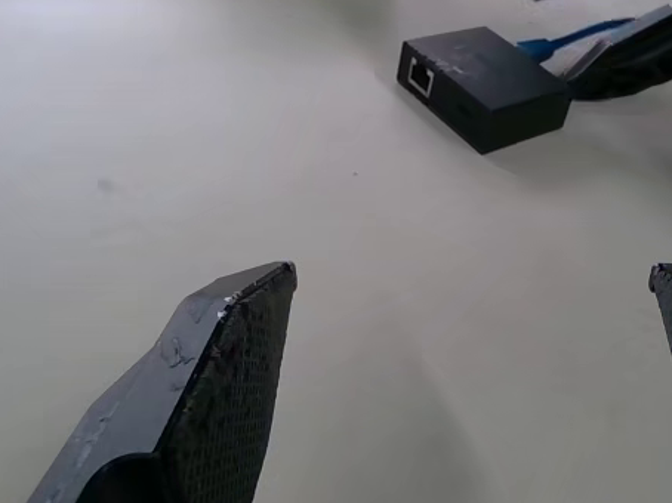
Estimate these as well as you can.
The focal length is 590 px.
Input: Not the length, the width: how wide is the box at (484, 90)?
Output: Approx. 62mm
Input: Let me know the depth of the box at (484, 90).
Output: Approx. 211mm
